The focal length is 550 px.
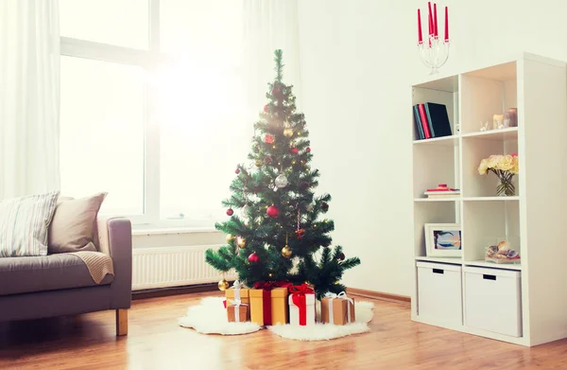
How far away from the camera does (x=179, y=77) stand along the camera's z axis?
4.75 meters

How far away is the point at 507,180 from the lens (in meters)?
3.04

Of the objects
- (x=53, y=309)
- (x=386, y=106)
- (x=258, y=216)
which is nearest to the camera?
(x=53, y=309)

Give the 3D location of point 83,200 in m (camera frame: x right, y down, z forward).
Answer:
(-1.17, 0.09, 3.23)

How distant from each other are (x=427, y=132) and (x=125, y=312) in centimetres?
204

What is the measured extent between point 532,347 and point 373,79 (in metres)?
2.25

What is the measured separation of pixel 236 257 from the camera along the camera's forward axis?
340 centimetres

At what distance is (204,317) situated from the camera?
337 centimetres

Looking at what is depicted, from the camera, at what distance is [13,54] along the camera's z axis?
371cm

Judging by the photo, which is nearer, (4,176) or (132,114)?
(4,176)

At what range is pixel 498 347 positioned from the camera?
2697 mm

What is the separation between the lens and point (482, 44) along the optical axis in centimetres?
343

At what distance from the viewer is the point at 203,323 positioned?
320cm

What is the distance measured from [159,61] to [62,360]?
9.13 feet

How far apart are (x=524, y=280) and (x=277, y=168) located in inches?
60.0

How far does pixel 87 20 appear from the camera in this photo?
4.33 metres

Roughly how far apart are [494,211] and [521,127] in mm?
625

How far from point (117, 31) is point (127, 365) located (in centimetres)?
296

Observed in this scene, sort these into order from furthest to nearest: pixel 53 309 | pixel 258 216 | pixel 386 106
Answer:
1. pixel 386 106
2. pixel 258 216
3. pixel 53 309

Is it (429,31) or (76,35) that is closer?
(429,31)

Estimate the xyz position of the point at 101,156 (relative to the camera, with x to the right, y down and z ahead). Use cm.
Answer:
(-144, -22, 438)

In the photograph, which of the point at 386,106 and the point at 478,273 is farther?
the point at 386,106

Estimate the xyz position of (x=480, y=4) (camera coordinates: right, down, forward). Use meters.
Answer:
(1.23, -1.12, 3.45)
